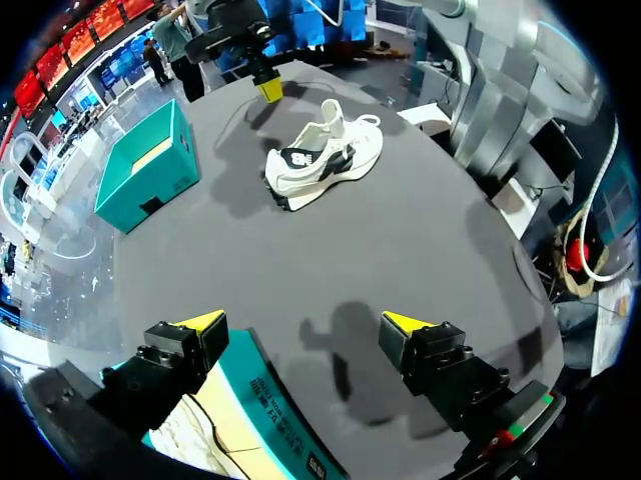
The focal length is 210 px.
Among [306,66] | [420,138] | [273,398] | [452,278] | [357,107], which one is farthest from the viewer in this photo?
[306,66]

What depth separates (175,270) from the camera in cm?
39.2

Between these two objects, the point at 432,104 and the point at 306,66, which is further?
the point at 432,104

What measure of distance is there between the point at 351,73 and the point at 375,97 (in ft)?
2.638

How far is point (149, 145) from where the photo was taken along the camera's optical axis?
57.9 centimetres

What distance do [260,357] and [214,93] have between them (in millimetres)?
1047

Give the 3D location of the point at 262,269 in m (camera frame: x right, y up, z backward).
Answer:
(-0.091, -0.057, -0.377)

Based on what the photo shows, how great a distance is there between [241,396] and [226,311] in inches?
7.53

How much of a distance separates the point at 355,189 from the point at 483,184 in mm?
727

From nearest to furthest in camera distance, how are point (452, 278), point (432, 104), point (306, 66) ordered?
point (452, 278)
point (306, 66)
point (432, 104)

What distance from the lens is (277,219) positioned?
41.7cm

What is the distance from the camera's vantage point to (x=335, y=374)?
0.954 feet

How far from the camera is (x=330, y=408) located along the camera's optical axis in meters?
0.264

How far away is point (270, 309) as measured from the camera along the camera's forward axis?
34.6 cm

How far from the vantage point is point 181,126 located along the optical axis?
1.613 ft

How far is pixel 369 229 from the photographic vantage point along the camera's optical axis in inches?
15.35

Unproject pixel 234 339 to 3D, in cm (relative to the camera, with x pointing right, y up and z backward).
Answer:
(-11.5, -14.9, -27.2)

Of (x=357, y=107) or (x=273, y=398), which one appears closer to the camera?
(x=273, y=398)

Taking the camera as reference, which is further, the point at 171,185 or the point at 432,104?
the point at 432,104

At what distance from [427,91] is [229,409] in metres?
1.617

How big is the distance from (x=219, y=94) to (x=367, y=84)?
2119 mm

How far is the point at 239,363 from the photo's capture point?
232 mm

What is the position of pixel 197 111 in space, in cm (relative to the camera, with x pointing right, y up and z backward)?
(-48.5, 53.7, -67.9)
